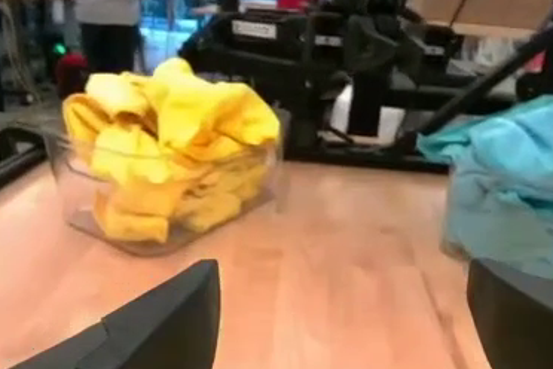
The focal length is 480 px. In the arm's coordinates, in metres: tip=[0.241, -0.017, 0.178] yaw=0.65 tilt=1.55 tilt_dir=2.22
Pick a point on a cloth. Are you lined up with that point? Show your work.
Cloth: pixel (541, 168)
Where the gripper would land if lowered straight down: below the picture
Offset right in the picture: about 0.217 m
Offset up in the picture: about 0.330 m
Picture right, in the arm's axes = (cos(yaw), sin(yaw)) = (cos(0.65), sin(0.65)) = (0.796, 0.605)
Picture up, in the arm's axes = (-sin(yaw), cos(yaw)) = (-0.605, 0.796)
Move = offset right * picture right + offset up * picture up = 0.217 * (0.796, 0.605) + 0.330 * (-0.605, 0.796) = (-0.027, 0.394) m
Goal = tip + move = (0.241, -0.017) + (-0.027, 0.394) = (0.214, 0.377) m
Distance to move = sqrt((-0.027)^2 + 0.394^2) = 0.395 m
Lined up (within 0.02 m)? 0.395 >= 0.02, so no
